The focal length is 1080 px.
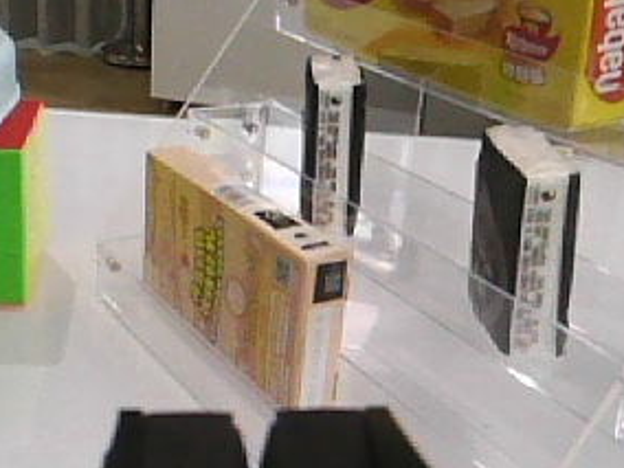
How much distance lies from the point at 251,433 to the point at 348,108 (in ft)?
0.50

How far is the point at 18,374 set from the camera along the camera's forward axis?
51.8 cm

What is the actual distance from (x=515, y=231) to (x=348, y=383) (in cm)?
16.1

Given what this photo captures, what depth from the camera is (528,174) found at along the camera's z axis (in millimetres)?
392

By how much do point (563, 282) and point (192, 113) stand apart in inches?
10.75

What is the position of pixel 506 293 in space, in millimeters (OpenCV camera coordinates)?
(73, 22, 413)

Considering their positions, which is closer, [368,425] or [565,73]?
[368,425]

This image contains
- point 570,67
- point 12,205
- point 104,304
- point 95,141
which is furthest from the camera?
point 95,141

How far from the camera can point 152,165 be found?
0.57 meters

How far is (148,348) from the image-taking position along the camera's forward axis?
553 mm

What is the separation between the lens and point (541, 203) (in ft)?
1.29

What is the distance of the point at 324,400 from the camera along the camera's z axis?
49.4 centimetres

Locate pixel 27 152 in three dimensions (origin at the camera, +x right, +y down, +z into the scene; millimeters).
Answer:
(-151, -43, 563)

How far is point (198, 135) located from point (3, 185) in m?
0.11

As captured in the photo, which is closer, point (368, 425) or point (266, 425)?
point (368, 425)

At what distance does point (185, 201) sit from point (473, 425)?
0.581 feet

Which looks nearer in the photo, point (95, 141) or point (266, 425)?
point (266, 425)

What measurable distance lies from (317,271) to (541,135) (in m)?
0.11

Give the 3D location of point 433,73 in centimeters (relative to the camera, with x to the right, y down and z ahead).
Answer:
(5.7, -7.5, 51.1)

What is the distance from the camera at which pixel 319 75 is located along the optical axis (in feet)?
1.63

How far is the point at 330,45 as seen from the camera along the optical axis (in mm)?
572

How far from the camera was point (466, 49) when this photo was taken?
1.607 feet

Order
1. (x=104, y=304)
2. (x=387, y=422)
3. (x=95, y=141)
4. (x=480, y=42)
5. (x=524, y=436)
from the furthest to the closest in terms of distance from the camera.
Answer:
(x=95, y=141)
(x=104, y=304)
(x=524, y=436)
(x=480, y=42)
(x=387, y=422)
